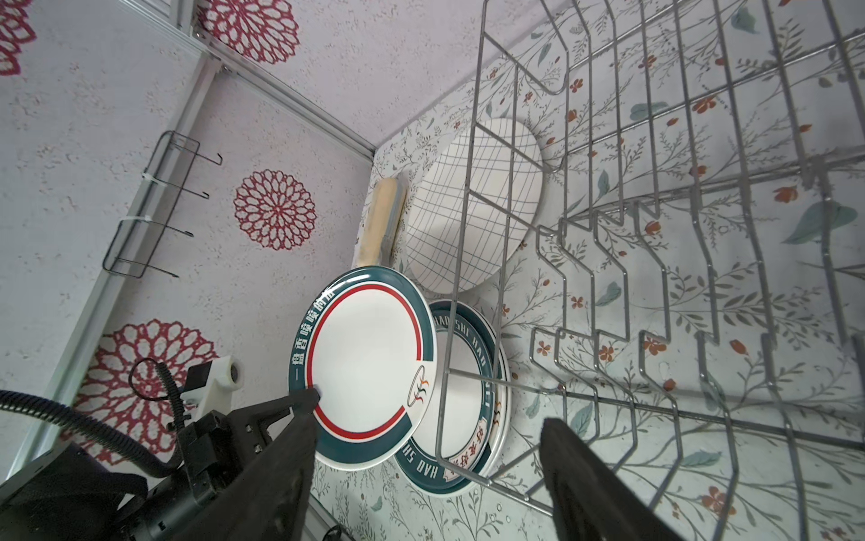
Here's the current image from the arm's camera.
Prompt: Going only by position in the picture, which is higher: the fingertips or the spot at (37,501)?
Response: The fingertips.

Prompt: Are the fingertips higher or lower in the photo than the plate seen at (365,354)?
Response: Lower.

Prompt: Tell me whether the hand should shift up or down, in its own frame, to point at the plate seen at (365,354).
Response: Down.

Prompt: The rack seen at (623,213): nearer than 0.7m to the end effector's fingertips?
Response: yes

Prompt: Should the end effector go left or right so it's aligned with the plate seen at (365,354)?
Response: Left.

